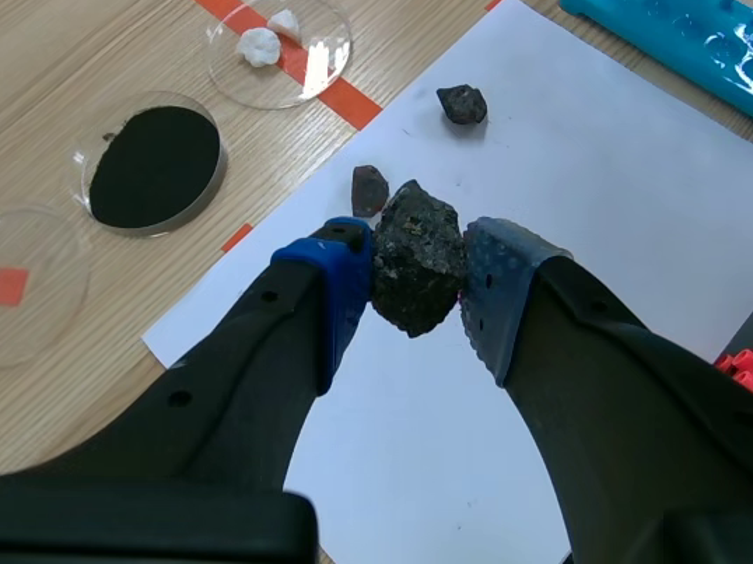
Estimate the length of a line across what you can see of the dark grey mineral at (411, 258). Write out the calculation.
True size ≈ 2.2 cm
Endpoints: (374, 257), (465, 260)
Size in pixels = √((465 - 374)² + (260 - 257)²) = 91 px
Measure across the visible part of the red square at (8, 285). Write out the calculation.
True size ≈ 2.0 cm
Endpoints: (4, 304), (13, 267)
Size in pixels = √((13 - 4)² + (304 - 267)²) = 38 px
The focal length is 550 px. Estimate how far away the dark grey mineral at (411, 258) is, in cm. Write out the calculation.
Distance = focal length · true size / size in pixels = 550 · 2.2 / 91 = 13.3 cm
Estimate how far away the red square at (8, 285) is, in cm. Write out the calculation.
Distance = focal length · true size / size in pixels = 550 · 2.0 / 38 = 28.9 cm
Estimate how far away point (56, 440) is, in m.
0.266
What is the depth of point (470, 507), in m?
0.240
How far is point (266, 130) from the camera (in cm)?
32.2
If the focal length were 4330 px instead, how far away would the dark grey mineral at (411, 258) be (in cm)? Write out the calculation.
Distance = focal length · true size / size in pixels = 4330 · 2.2 / 91 = 104.7 cm
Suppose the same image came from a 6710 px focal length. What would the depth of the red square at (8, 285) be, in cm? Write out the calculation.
Distance = focal length · true size / size in pixels = 6710 · 2.0 / 38 = 353.2 cm
